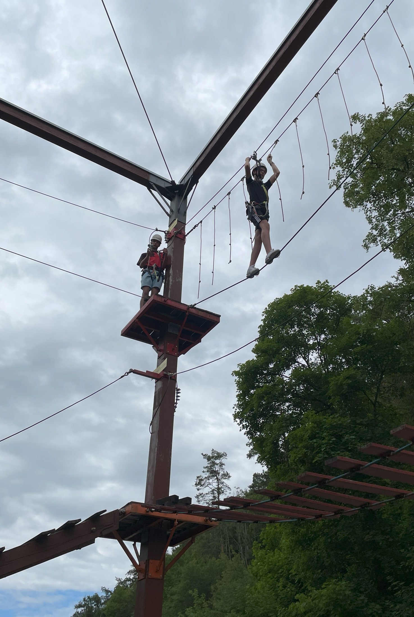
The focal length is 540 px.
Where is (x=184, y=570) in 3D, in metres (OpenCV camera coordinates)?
(-1.34, 15.76, 32.62)

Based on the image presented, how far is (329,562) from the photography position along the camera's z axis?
44.2 feet

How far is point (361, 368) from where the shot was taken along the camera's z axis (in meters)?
14.7

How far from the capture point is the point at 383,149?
14.0 meters

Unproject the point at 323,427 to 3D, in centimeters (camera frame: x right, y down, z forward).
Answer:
(297, 303, 1384)

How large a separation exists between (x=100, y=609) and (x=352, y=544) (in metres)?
46.6

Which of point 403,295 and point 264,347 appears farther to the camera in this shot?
point 264,347

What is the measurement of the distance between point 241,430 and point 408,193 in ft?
27.1

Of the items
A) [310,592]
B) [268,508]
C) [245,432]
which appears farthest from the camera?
[245,432]

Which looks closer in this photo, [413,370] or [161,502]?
[161,502]

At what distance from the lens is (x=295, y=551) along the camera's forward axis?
14.4 metres

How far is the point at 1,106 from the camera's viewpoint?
10.4 m

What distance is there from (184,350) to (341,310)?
8.65 metres

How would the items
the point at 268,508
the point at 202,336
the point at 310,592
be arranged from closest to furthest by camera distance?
the point at 268,508
the point at 202,336
the point at 310,592

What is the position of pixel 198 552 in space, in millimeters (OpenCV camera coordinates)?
(-603, 18396, 40938)

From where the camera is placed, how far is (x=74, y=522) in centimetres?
684

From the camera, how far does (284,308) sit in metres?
17.2

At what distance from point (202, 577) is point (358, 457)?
2288 centimetres

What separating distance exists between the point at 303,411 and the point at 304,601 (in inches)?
196

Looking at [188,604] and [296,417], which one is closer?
[296,417]

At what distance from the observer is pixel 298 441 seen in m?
13.8

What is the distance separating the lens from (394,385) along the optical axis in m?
15.2

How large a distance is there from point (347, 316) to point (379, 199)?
4014 mm
